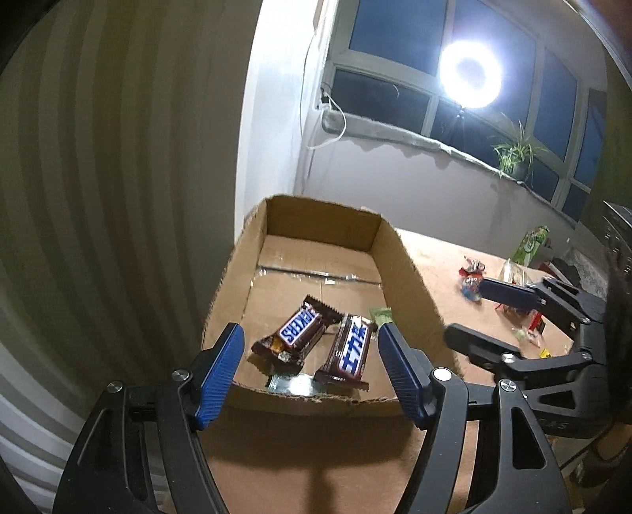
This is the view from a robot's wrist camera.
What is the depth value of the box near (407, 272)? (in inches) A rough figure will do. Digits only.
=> 10
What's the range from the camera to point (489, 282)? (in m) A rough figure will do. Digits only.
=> 0.16
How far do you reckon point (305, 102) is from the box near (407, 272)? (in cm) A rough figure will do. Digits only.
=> 53
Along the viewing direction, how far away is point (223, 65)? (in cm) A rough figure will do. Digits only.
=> 11
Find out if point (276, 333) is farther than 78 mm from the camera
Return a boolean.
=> True
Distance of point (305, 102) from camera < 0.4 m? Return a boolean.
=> False
